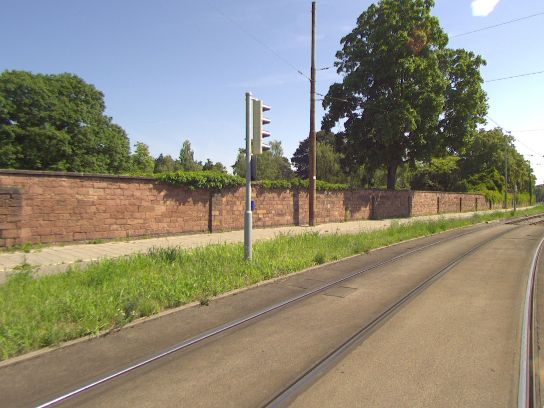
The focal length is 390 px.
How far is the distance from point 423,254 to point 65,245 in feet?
32.8

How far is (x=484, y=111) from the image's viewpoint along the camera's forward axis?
28588 millimetres

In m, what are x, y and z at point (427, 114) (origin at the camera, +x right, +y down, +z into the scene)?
(10.40, -5.77, 25.40)

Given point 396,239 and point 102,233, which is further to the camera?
point 396,239

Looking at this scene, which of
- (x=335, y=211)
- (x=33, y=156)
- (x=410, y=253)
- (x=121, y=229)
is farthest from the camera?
(x=33, y=156)

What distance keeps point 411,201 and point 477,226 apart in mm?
9417

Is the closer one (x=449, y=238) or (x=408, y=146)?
(x=449, y=238)

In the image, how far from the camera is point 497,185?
5656 centimetres

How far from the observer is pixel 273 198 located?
18.0 metres

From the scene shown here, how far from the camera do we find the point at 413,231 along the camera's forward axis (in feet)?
49.0

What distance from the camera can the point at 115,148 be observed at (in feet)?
165

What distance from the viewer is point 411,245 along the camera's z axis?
40.3ft

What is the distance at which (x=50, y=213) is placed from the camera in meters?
11.0

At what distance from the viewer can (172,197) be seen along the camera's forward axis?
13.9m

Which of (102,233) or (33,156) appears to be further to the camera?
(33,156)

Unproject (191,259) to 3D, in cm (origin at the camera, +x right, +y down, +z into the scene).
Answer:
(-157, 105, 765)

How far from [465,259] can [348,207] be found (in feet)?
44.9

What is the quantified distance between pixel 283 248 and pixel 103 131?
47963mm

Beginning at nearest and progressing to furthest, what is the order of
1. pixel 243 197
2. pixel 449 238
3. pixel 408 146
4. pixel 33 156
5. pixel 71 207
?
pixel 71 207 < pixel 449 238 < pixel 243 197 < pixel 408 146 < pixel 33 156

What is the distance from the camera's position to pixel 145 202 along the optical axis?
515 inches

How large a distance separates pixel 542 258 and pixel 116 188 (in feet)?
39.6

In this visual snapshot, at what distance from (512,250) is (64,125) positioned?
53.9m

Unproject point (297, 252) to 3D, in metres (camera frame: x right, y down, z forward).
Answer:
(0.63, 1.14, 9.42)
